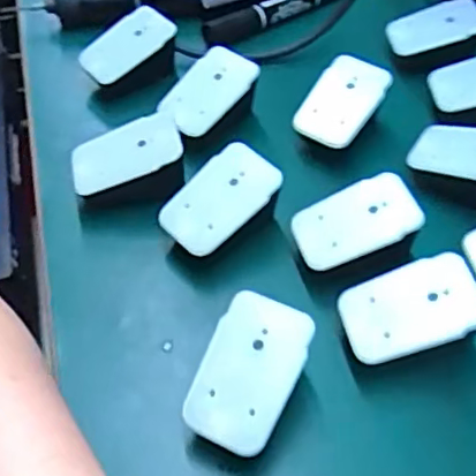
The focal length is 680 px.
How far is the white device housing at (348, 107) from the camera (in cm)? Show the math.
Endpoints: (368, 62), (314, 142)
Real size ≈ 6.5 cm
Size in pixels = √((368 − 314)² + (142 − 62)²) = 97 px
Distance = focal length × real size / size in pixels = 680 × 6.5 / 97 = 45.6 cm
